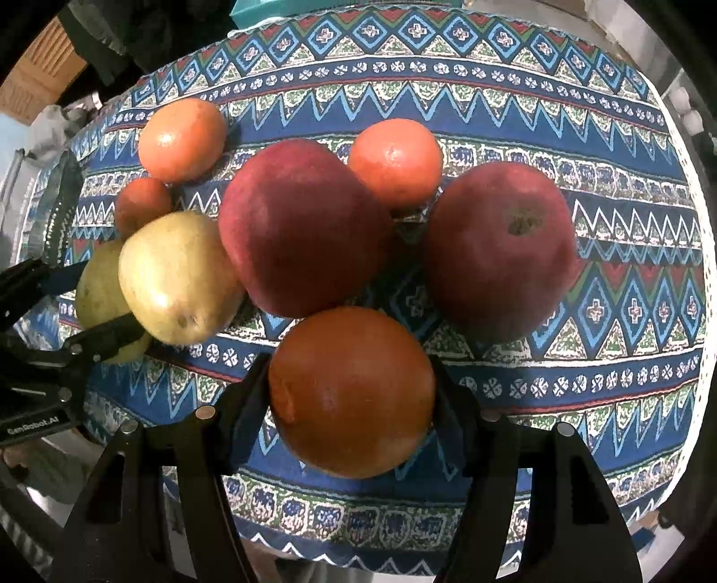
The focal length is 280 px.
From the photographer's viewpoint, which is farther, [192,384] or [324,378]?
[192,384]

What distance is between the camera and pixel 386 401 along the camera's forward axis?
7.6 centimetres

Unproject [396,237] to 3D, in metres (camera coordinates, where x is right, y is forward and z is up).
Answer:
(0.026, 0.139, 0.027)

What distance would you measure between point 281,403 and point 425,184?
104 mm

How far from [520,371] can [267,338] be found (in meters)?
0.134

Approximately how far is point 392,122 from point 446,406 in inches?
4.58

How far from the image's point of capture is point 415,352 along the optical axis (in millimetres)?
86

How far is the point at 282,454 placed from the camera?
121 mm

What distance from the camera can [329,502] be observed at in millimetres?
107

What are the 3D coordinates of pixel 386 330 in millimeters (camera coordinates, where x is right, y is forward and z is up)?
(12, 87, -13)

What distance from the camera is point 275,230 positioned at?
8.2 cm

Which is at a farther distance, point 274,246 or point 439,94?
point 439,94

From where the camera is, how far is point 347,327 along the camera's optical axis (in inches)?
3.41

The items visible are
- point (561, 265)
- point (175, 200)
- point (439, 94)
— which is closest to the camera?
point (561, 265)

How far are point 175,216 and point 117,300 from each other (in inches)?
2.19

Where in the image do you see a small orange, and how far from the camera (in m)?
(395, 162), 0.104 m

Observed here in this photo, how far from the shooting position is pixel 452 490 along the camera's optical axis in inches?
4.07

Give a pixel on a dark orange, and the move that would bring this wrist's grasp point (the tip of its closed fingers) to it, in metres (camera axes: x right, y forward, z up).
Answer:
(352, 390), offset (0.000, -0.053, 0.008)

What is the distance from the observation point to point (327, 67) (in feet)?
0.508
